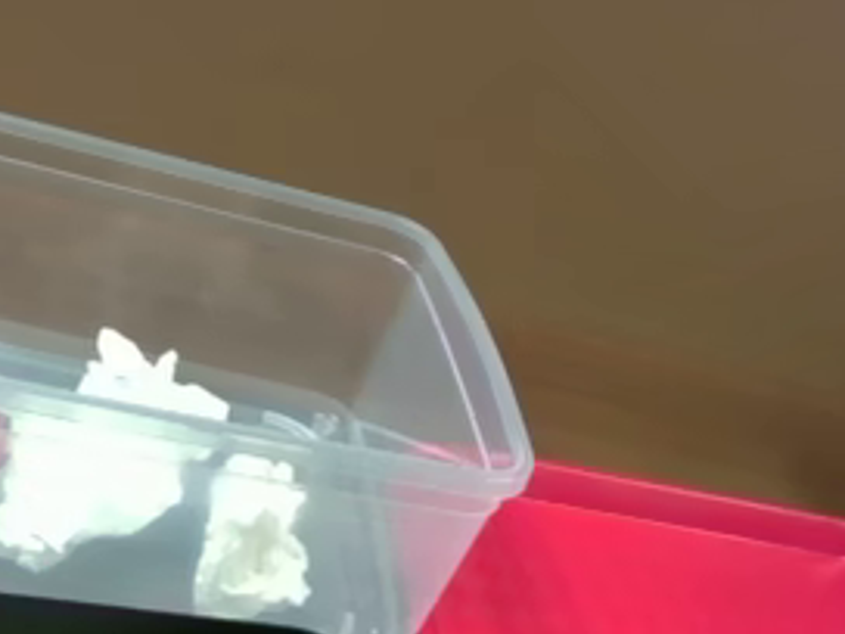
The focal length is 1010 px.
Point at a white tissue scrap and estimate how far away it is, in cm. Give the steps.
Pixel: (256, 554)
Edge pixels: (205, 532), (298, 541)
Apparent size = √((298 - 205)² + (541 - 532)²) = 93 px
True size ≈ 2.5 cm
Distance = focal length × true size / apparent size = 1010 × 2.5 / 93 = 27.2 cm
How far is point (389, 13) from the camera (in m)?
0.54
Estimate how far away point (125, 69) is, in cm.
54.5
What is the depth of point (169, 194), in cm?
39.8
